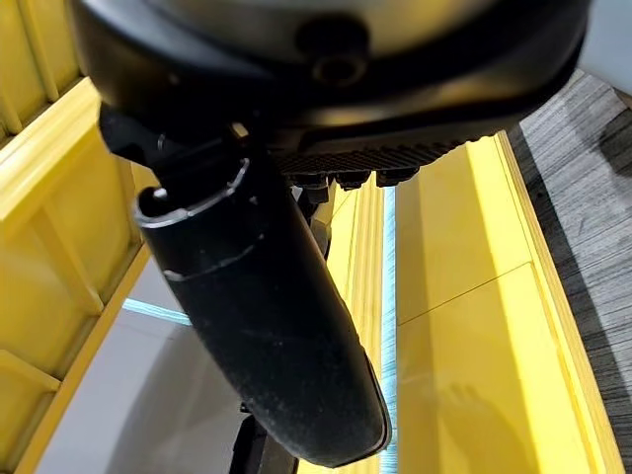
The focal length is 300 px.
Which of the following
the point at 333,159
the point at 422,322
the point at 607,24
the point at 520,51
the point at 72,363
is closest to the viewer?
the point at 520,51

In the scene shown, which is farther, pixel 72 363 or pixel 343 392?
pixel 72 363

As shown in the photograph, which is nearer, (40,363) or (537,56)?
(537,56)

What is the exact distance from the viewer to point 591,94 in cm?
84.9

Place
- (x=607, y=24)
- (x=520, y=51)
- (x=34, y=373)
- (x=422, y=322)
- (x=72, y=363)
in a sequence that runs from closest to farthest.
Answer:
1. (x=520, y=51)
2. (x=607, y=24)
3. (x=34, y=373)
4. (x=72, y=363)
5. (x=422, y=322)

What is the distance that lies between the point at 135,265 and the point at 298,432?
730 mm

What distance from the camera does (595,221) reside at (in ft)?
2.418

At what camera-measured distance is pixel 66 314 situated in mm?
516

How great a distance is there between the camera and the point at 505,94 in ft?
0.169

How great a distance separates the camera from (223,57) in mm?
44

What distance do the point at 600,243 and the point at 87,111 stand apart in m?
1.026

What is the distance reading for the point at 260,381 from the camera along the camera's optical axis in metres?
0.063

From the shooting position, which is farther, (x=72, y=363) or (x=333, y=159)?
(x=72, y=363)

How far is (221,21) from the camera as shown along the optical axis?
0.041m

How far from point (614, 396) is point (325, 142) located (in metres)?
0.865

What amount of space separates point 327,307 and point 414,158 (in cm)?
4.0

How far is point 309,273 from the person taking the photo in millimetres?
62

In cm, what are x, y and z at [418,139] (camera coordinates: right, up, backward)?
(2.1, 2.2, -6.2)

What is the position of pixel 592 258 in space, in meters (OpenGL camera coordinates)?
(0.665, -0.027, -0.716)

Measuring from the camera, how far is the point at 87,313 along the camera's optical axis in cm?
58.9

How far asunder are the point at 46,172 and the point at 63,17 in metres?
0.803

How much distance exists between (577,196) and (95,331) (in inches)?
47.09

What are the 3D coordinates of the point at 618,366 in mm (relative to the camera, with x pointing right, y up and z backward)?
(617, -245, -601)
